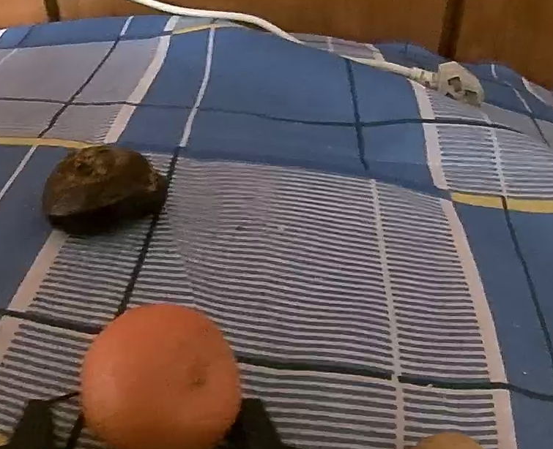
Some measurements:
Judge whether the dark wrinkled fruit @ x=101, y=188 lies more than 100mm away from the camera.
yep
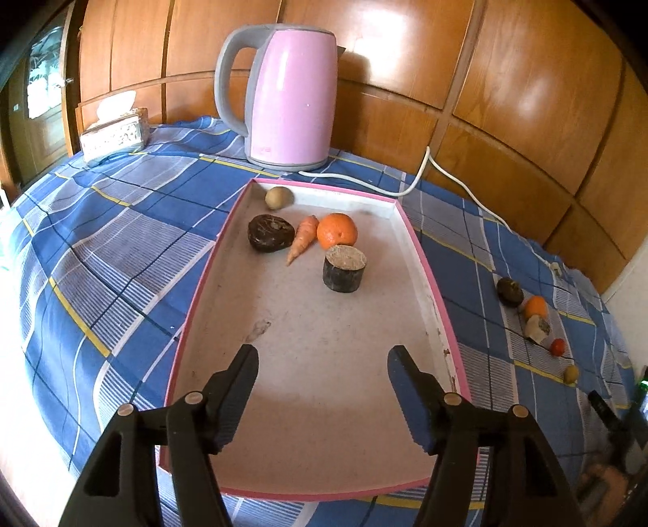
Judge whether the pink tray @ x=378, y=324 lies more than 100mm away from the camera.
yep
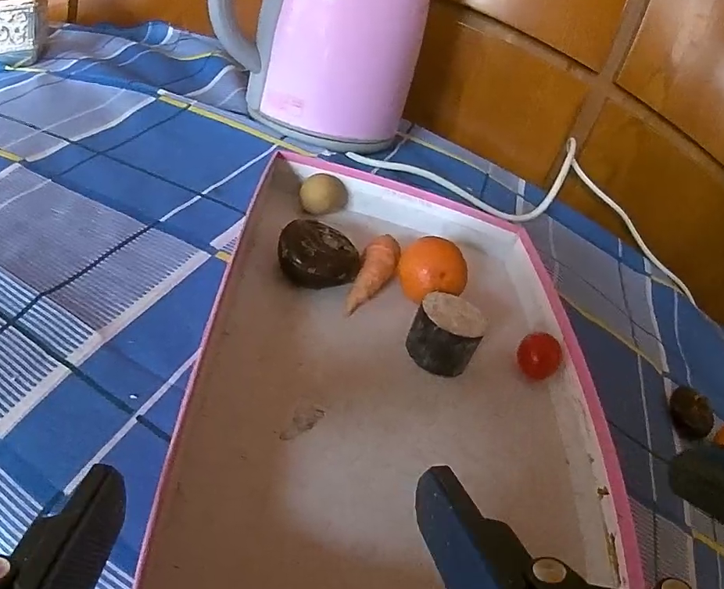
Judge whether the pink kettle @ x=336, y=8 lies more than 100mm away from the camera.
yep
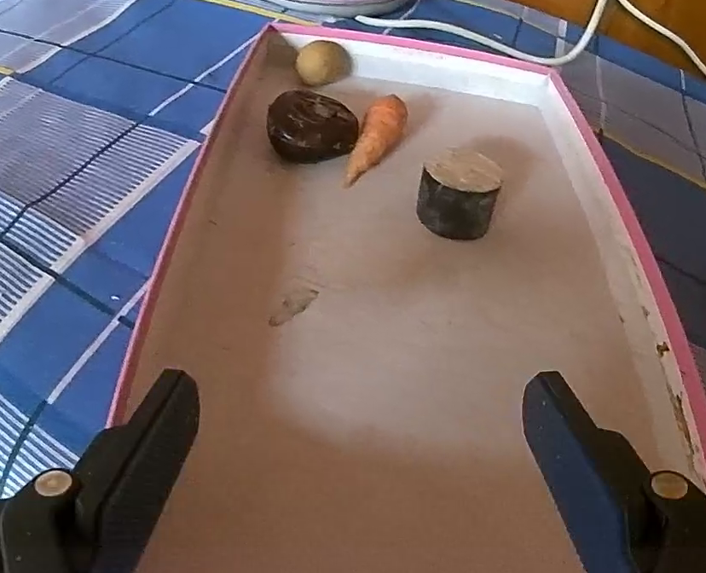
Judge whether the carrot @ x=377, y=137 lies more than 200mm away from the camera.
yep
